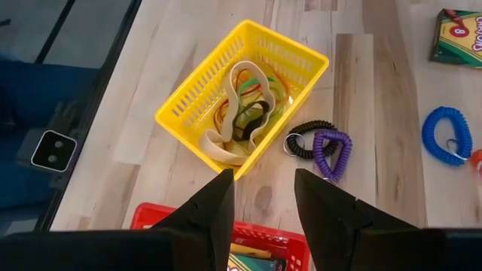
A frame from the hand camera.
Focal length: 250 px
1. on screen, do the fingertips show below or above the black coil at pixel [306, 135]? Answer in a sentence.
The fingertips appear below the black coil at pixel [306, 135] in the picture.
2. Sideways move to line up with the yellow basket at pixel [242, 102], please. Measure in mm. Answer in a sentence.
Taken left-right from the claw, the yellow basket at pixel [242, 102] is located 14 mm left.
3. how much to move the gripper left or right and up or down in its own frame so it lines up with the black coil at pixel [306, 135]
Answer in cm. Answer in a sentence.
The in-plane displacement from the gripper axis to the black coil at pixel [306, 135] amounts to 5.7 cm right and 4.0 cm down.
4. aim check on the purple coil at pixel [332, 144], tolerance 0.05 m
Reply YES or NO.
NO.
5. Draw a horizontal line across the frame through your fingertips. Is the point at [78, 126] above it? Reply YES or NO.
YES.
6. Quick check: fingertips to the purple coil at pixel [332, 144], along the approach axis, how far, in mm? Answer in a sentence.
For the fingertips to be even with the purple coil at pixel [332, 144], the arm must advance 142 mm.
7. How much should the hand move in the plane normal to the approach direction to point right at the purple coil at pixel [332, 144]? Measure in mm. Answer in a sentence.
To center the purple coil at pixel [332, 144] on the tool axis, the gripper moves 81 mm right and 44 mm down.
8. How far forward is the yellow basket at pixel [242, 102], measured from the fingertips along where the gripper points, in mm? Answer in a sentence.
Along the gripper's pointing direction, the yellow basket at pixel [242, 102] lies ahead of the fingertips by 191 mm.
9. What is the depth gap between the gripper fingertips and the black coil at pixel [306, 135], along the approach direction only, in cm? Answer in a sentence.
The along-axis distance from the fingertips to the black coil at pixel [306, 135] works out to 15.9 cm.
